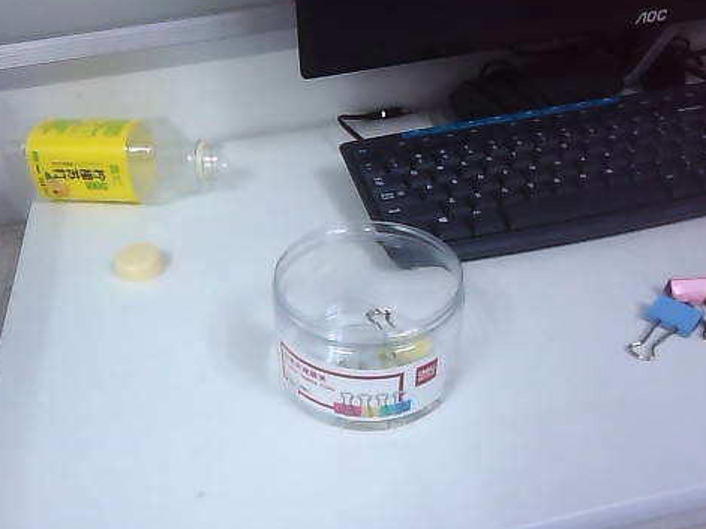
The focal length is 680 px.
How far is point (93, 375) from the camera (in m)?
0.410
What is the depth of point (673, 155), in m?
0.492
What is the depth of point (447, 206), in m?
0.472
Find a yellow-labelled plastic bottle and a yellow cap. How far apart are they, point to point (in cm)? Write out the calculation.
Yellow-labelled plastic bottle: at (83, 161), depth ≈ 53.6 cm
Yellow cap: at (137, 261), depth ≈ 47.9 cm
Offset across the image ≈ 10.0 cm
Depth offset = 53.6 - 47.9 = 5.7 cm
Distance = √(offset across the image² + depth offset²) = √(10.0² + 5.7²) = 11.5 cm
